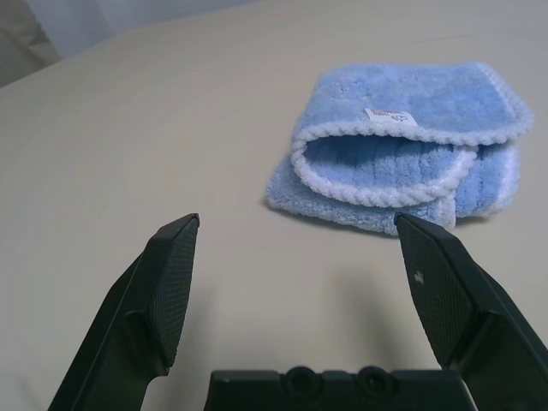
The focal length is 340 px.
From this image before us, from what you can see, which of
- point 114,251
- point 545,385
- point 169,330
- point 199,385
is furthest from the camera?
point 114,251

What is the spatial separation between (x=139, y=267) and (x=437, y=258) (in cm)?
8.3

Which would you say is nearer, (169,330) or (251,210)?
(169,330)

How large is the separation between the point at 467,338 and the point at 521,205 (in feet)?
0.502

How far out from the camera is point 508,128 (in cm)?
16.7

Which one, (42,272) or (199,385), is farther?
(42,272)

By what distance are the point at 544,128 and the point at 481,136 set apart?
127 millimetres

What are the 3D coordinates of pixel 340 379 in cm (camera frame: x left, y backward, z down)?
(-1.4, -6.4, 3.3)

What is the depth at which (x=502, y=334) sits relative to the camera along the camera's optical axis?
74 millimetres

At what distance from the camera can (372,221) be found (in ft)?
0.629

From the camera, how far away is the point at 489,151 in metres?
0.176

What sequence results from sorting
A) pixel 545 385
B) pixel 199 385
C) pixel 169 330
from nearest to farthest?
pixel 545 385
pixel 169 330
pixel 199 385

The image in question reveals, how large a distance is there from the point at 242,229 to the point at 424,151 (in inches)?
4.84

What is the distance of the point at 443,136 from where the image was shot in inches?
6.53

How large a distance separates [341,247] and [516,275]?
87 millimetres

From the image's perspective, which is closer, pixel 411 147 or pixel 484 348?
pixel 484 348

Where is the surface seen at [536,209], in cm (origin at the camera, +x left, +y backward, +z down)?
(-15.3, -19.0, 0.2)

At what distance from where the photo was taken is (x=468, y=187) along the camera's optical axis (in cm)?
17.3

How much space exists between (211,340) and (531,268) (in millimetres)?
163

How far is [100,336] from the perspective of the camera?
0.232 ft

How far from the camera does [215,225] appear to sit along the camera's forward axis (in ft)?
0.792

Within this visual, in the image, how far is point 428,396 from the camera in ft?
0.198

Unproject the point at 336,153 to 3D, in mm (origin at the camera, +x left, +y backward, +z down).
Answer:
(-39, -195, -30)
